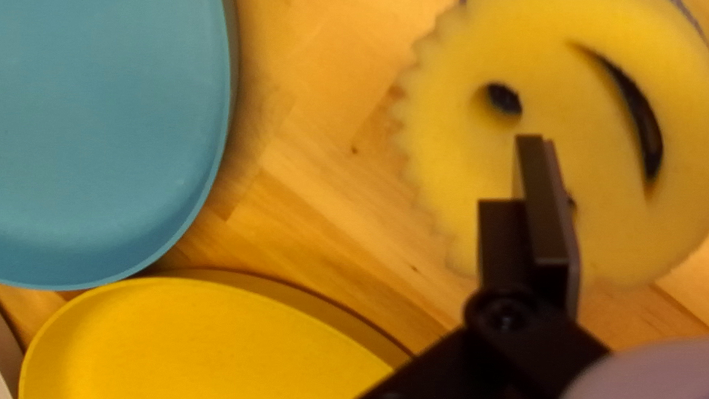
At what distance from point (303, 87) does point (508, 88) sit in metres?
0.090

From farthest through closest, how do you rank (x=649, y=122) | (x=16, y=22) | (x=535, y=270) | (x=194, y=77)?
1. (x=16, y=22)
2. (x=194, y=77)
3. (x=649, y=122)
4. (x=535, y=270)

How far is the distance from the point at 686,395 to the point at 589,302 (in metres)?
0.221

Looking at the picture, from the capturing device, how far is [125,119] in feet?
1.056

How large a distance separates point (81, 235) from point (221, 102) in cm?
11.7

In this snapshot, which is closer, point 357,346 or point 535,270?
point 535,270

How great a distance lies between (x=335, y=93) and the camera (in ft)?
0.927

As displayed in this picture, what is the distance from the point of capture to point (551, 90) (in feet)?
0.684

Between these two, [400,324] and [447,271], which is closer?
[447,271]

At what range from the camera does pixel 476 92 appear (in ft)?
0.728

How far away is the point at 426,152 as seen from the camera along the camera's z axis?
238 mm

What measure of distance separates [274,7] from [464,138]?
0.091 metres

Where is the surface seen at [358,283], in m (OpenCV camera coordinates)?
(0.003, 0.034, 0.321)

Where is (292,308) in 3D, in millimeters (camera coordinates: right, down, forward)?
(-23, 43, 316)

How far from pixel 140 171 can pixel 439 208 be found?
0.144m

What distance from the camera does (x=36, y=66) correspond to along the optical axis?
1.073 ft

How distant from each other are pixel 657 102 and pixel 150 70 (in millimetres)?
192

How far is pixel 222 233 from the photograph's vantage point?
1.104 ft

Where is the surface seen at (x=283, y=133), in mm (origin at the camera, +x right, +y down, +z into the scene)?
(-26, -26, 300)

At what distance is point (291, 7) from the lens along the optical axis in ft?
0.894

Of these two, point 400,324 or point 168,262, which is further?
point 168,262

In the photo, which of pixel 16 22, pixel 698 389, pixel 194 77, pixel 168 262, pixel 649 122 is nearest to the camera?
pixel 698 389

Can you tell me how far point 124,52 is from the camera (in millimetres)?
306
